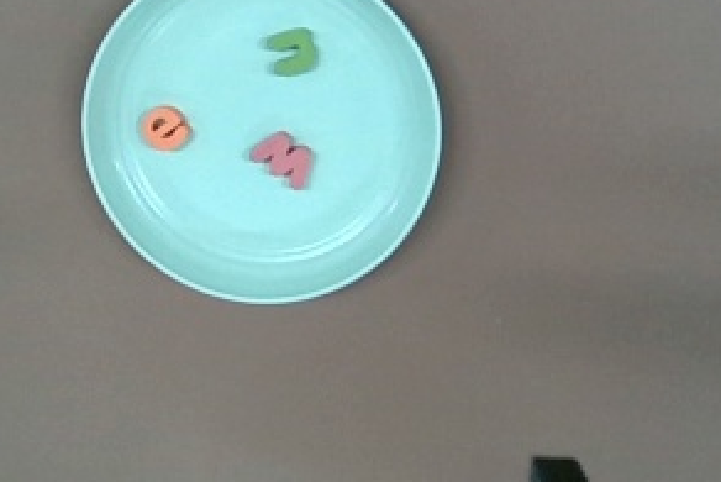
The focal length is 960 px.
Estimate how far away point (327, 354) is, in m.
0.582
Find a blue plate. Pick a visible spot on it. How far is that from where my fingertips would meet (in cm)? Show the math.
Where the fingertips would meet: pixel (256, 478), depth ≈ 16.4 cm
Blue plate: pixel (211, 213), depth ≈ 56.1 cm
Ahead = object depth − fingertip depth = 56.1 − 16.4 = 39.7 cm
Right of the fingertips ≈ -5.3 cm
Down from the fingertips ≈ -1.1 cm
Distance = √(ahead² + right² + down²) = √(39.7² + (-5.3)² + (-1.1)²) = 40.1 cm
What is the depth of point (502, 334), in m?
0.571
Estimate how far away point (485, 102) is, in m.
0.539
